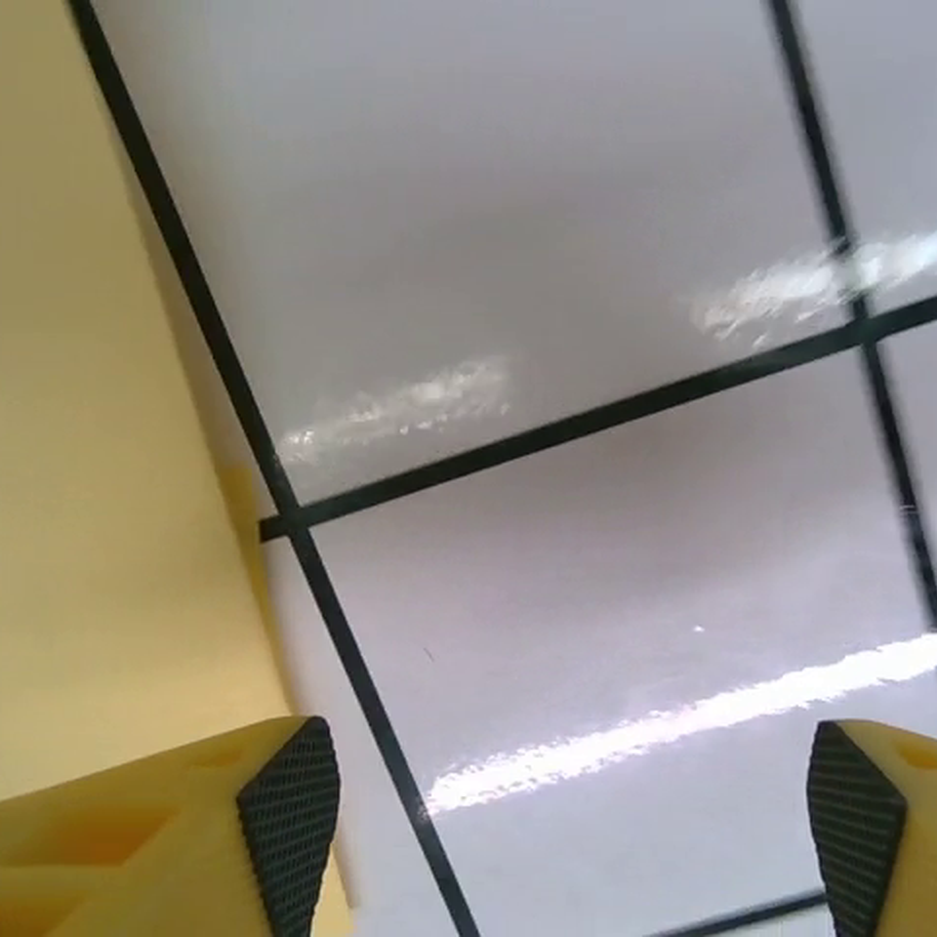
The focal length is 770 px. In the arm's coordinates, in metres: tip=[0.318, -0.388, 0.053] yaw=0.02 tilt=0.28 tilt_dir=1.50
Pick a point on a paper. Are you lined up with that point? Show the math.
Paper: at (57, 389)
Where the gripper would land: (563, 625)
Offset right in the picture ≈ -0.084 m
Offset up in the picture ≈ 0.041 m
Picture right, in the arm's axes = (cos(yaw), sin(yaw)) = (cos(0.02), sin(0.02)) = (1.000, 0.020)
Picture up, in the arm's axes = (-sin(yaw), cos(yaw)) = (-0.020, 1.000)
Move = offset right · picture right + offset up · picture up = -0.084 · (1.000, 0.020) + 0.041 · (-0.020, 1.000) = (-0.085, 0.039) m
Goal = tip + move = (0.318, -0.388) + (-0.085, 0.039) = (0.233, -0.349) m
Length of the move = √((-0.085)² + 0.039²) = 0.094 m
Lined up (within 0.02 m)? 0.094 ≥ 0.02, so no
